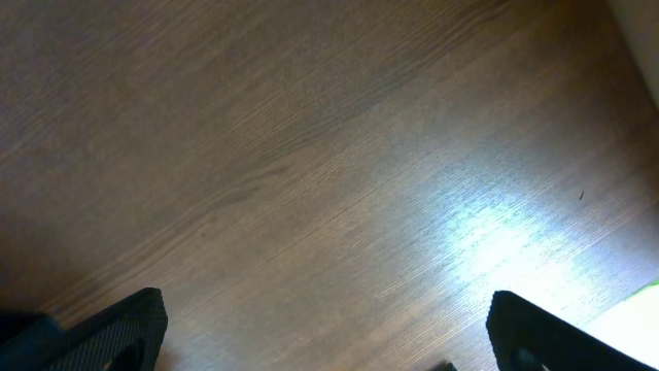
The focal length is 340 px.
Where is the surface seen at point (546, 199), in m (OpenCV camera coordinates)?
(0.258, 0.018, 0.389)

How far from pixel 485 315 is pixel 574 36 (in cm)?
33.5

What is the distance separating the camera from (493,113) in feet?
1.206

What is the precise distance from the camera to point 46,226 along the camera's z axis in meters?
0.357

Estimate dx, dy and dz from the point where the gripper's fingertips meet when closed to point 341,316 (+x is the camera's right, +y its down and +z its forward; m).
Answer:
(0.018, 0.123, 0.304)

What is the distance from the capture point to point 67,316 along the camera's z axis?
375 mm

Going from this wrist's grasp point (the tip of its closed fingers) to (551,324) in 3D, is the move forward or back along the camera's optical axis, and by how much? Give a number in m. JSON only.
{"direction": "back", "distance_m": 0.023}

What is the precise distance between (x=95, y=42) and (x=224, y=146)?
0.161 metres

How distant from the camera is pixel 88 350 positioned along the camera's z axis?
0.215ft

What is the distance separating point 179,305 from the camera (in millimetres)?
382

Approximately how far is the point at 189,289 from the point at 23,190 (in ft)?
0.662

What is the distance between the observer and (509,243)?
39.6 centimetres

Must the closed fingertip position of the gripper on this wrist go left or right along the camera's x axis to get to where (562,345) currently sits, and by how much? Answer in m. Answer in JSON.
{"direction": "right", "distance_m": 0.047}

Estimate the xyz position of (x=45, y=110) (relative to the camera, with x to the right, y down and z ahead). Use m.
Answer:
(-0.286, -0.075, 0.337)

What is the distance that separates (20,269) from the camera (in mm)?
363

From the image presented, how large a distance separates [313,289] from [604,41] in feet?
1.392

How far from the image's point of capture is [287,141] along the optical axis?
358mm

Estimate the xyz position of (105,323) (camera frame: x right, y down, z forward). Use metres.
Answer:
(-0.048, 0.030, 0.071)

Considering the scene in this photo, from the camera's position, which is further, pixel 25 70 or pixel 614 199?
pixel 614 199

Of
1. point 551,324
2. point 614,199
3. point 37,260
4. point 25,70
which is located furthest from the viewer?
point 614,199

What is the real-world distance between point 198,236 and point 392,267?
224mm

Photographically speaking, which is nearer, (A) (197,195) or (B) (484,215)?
(A) (197,195)

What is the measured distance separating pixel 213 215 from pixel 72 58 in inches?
8.25

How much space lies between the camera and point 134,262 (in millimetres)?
370

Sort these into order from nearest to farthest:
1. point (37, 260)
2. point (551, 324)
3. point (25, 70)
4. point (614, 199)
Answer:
1. point (551, 324)
2. point (25, 70)
3. point (37, 260)
4. point (614, 199)

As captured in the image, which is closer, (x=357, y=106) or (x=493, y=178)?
(x=357, y=106)

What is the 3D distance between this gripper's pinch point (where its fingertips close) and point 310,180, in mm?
275
